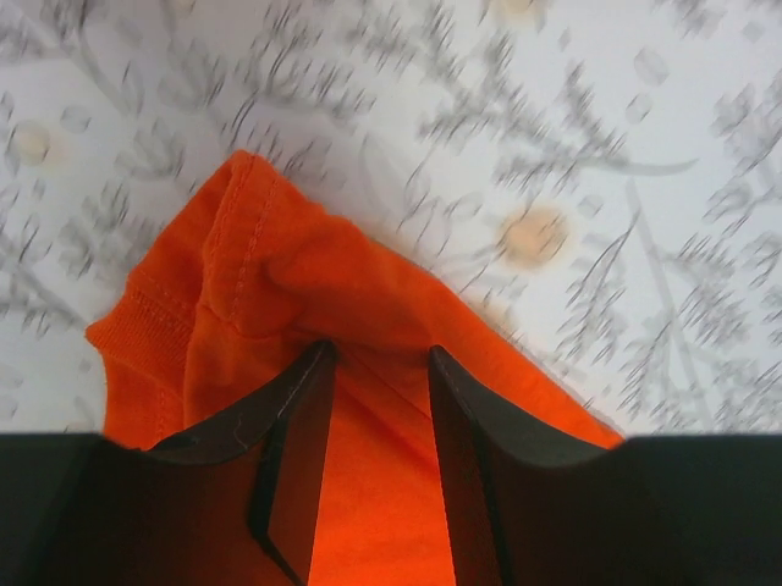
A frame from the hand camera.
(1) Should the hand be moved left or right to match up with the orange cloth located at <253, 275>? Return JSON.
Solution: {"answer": "left"}
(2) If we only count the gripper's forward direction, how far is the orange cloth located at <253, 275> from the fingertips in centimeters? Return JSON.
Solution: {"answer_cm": 0.7}
